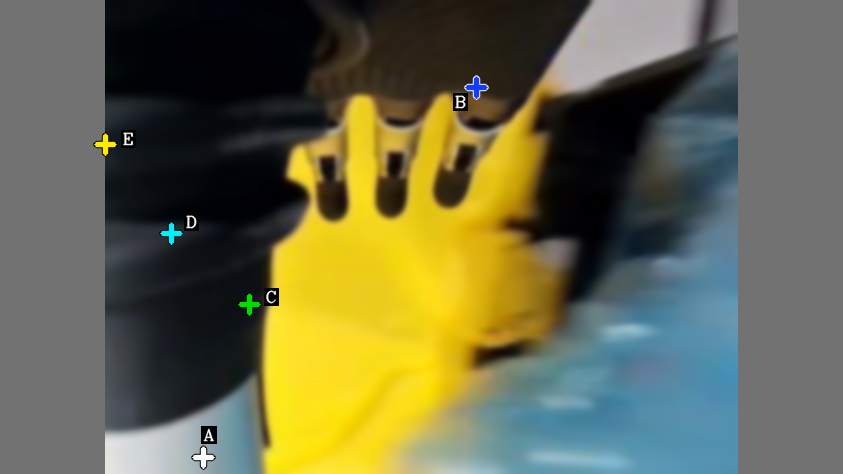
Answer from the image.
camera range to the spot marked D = 4.5 cm.
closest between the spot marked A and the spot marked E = The spot marked E.
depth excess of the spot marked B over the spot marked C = 2.8 cm.
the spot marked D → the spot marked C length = 1.8 cm.
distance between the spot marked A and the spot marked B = 8.6 cm.
